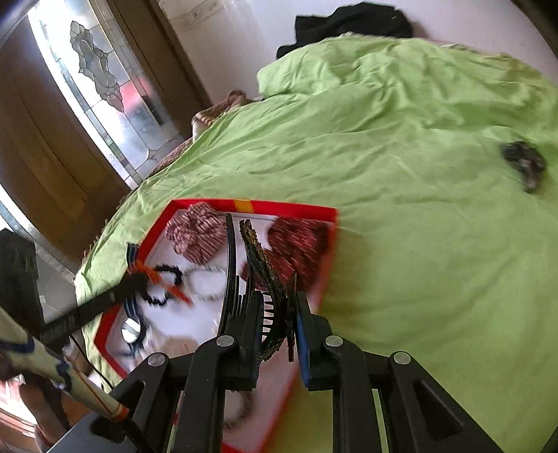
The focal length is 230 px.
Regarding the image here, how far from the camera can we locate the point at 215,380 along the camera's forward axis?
5.5cm

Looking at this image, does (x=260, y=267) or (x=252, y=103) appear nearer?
(x=260, y=267)

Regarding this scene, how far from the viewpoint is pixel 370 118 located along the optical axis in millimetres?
377

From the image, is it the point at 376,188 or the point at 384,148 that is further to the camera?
the point at 384,148

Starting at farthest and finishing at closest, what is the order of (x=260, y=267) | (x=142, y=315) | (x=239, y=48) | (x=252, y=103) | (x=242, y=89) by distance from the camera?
(x=242, y=89) → (x=239, y=48) → (x=252, y=103) → (x=142, y=315) → (x=260, y=267)

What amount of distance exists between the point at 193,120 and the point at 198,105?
19.04 inches

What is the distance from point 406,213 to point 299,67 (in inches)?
17.73

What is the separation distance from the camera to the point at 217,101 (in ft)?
3.399

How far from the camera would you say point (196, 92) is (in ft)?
3.065

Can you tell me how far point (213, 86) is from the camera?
3.268 ft

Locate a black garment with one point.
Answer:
(352, 20)

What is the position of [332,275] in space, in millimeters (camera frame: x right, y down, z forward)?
(55, 50, 221)

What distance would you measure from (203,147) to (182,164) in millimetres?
67

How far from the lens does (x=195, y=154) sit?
0.510 metres

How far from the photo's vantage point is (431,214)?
22.5 centimetres

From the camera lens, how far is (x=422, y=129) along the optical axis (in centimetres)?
33.4

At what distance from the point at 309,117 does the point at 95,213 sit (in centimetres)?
88.8

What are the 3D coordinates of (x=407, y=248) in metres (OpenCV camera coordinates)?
(0.136, 0.022, 0.210)
